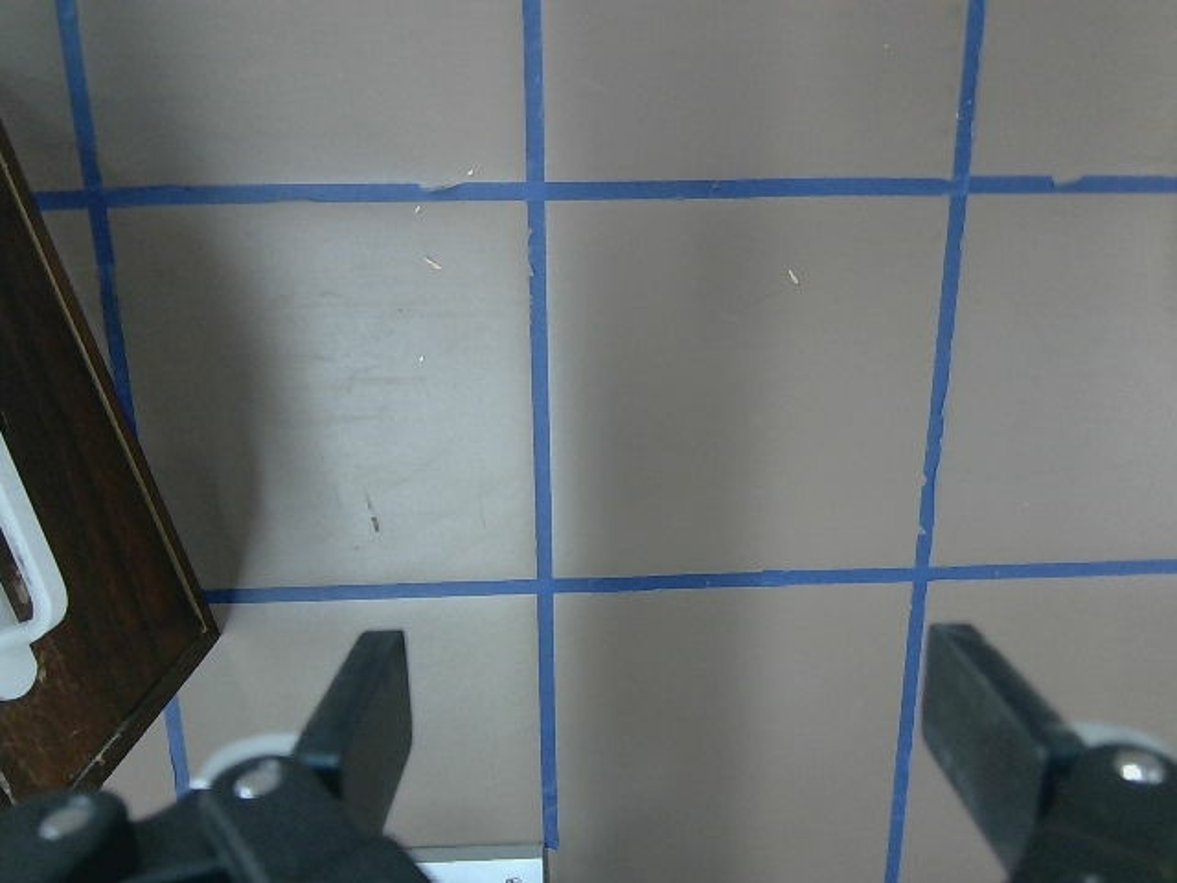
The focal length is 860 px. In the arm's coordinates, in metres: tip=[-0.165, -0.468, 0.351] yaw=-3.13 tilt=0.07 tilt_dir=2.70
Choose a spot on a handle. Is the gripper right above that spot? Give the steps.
Handle: at (26, 541)
Spot straight below the gripper: (597, 363)
Offset right in the image ≈ -0.230 m
Offset up in the image ≈ -0.040 m
Image right, in the arm's axes = (cos(yaw), sin(yaw)) = (cos(-3.13), sin(-3.13)) = (-1.000, -0.012)
Image up, in the arm's axes = (-sin(yaw), cos(yaw)) = (0.012, -1.000)
Move = offset right * image right + offset up * image up = -0.230 * (-1.000, -0.012) + (-0.040) * (0.012, -1.000) = (0.230, 0.043) m
New position = tip + move = (-0.165, -0.468) + (0.230, 0.043) = (0.065, -0.425) m
Length of the move = sqrt(0.230^2 + 0.043^2) = 0.234 m
Lined up (within 0.02 m)? 0.234 >= 0.02, so no
